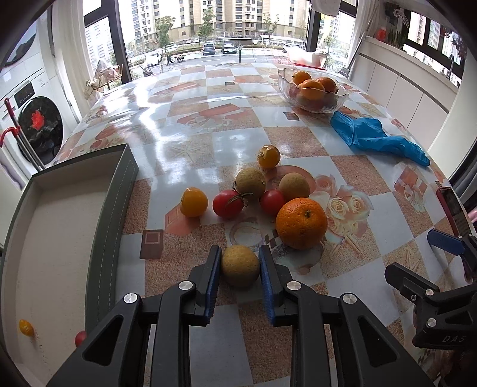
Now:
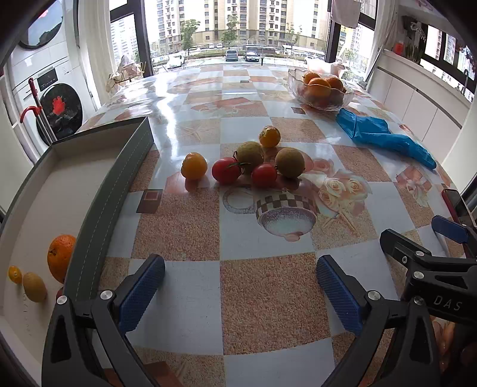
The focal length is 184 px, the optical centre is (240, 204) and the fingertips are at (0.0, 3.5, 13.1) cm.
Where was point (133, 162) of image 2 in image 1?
[122, 199]
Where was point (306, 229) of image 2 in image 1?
[316, 260]
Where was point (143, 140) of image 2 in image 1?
[128, 171]
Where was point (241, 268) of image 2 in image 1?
[259, 308]
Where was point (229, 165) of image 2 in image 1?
[230, 199]
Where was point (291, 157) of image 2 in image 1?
[297, 186]
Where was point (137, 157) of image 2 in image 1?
[125, 191]
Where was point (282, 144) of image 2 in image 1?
[281, 162]
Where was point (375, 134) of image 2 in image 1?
[373, 139]
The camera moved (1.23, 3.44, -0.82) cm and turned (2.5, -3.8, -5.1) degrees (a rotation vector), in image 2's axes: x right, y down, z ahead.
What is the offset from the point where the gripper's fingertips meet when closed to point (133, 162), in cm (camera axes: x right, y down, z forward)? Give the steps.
Same point in image 1: (122, 199)
Lens distortion: too large to triangulate
Estimated depth: about 15.3 cm
Right of the camera: about -10.3 cm
Down from the camera: about -4.0 cm
From the fingertips = (right, down, depth) - fingertips = (-10.3, -4.0, 15.3) - (0.0, 3.5, 13.1) = (-10.3, -7.5, 2.2) cm
Would the fingertips close on that exact spot? no
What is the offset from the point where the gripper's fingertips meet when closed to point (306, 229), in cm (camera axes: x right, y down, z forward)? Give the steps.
Same point in image 1: (316, 260)
Lens distortion: too large to triangulate
Estimated depth: about 12.9 cm
Right of the camera: about 4.9 cm
Down from the camera: about 1.9 cm
From the fingertips = (right, down, depth) - fingertips = (4.9, 1.9, 12.9) - (0.0, 3.5, 13.1) = (4.9, -1.6, -0.2) cm
Would the fingertips close on that exact spot? maybe
